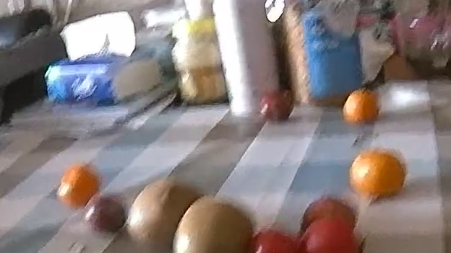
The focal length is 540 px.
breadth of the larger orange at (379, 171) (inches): 1.7
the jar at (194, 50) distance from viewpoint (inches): 27.9
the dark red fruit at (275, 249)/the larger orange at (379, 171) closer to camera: dark red fruit
